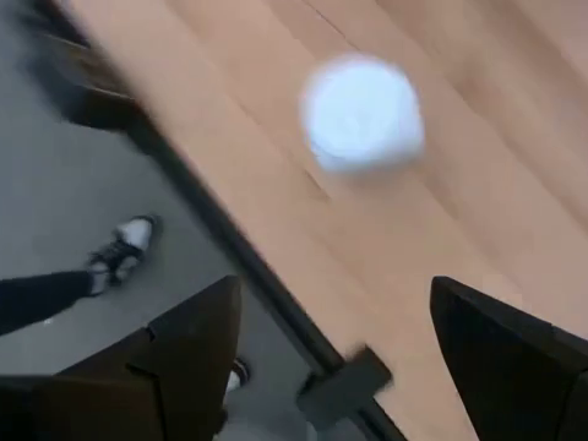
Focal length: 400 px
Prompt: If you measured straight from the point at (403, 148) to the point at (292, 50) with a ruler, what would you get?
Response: Roughly 0.11 m.

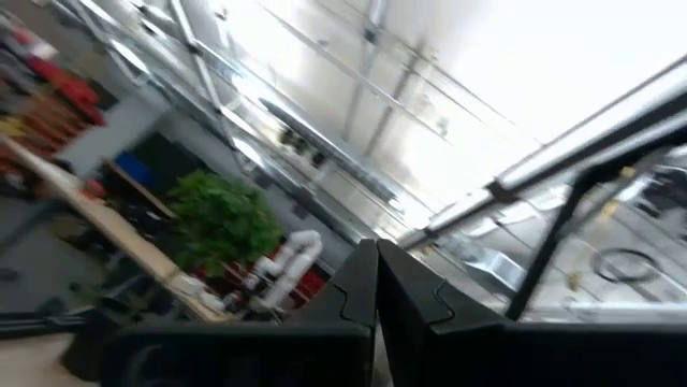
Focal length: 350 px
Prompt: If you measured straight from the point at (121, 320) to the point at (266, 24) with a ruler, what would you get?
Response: Roughly 3.28 m.

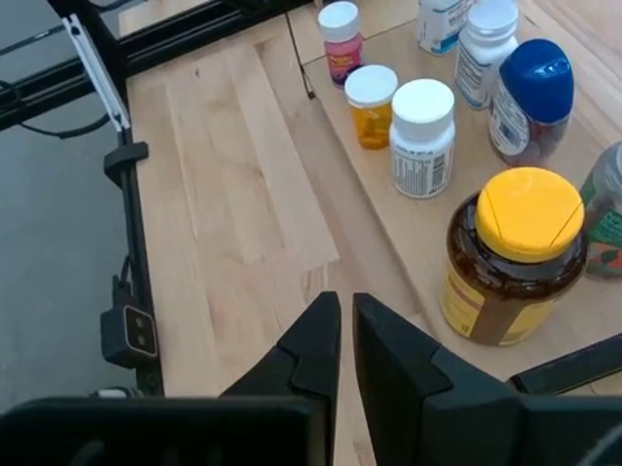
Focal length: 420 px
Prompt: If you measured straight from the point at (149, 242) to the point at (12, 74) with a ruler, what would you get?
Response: Roughly 2.64 m.

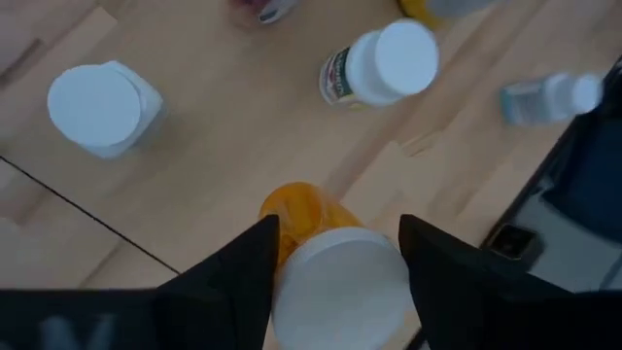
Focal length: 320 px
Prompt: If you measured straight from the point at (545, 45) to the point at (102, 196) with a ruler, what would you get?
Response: Roughly 0.52 m.

